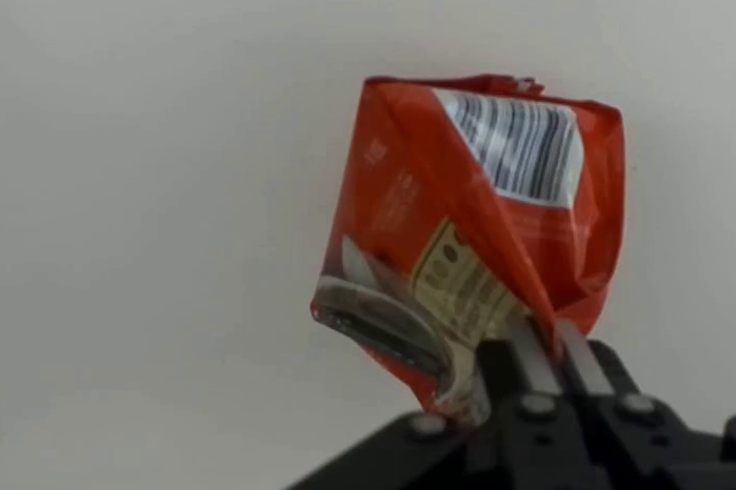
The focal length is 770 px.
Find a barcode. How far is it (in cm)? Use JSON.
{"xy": [522, 138], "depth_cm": 16.5}
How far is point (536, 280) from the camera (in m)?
0.15
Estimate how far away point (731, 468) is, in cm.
10.5
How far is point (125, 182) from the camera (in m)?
0.27
